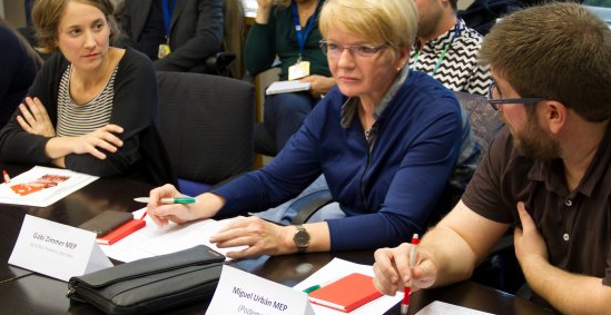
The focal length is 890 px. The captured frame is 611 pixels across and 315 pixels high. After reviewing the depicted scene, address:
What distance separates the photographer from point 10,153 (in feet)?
9.77

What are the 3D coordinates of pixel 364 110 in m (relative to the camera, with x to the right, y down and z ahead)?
(0.17, -0.13, 2.49)

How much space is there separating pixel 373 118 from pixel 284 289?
0.94 meters

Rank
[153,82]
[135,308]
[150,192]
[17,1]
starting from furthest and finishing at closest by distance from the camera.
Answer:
[17,1], [153,82], [150,192], [135,308]

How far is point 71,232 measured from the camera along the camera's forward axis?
1.98 m

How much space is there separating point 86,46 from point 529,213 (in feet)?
5.37

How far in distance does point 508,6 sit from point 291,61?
1148 millimetres

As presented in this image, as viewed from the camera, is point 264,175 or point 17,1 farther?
point 17,1

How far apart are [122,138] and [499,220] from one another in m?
1.37

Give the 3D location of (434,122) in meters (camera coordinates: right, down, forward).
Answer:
(0.34, -0.09, 2.33)

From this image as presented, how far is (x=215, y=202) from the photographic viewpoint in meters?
2.39

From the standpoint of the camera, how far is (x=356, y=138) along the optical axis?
97.6 inches

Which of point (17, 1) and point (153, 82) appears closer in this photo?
point (153, 82)

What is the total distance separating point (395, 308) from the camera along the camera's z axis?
1.76 metres

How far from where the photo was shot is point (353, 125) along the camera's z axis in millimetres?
2500

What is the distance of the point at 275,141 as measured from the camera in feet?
13.9

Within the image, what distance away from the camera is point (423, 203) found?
226cm

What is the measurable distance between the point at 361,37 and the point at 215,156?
3.47ft

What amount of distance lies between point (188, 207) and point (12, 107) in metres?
1.63

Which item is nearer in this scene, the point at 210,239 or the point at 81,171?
the point at 210,239

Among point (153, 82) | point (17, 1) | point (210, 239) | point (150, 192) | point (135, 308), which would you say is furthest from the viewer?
point (17, 1)

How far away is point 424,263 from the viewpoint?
1794 mm

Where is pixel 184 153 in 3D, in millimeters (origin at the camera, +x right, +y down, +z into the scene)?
(-457, -17, 3340)
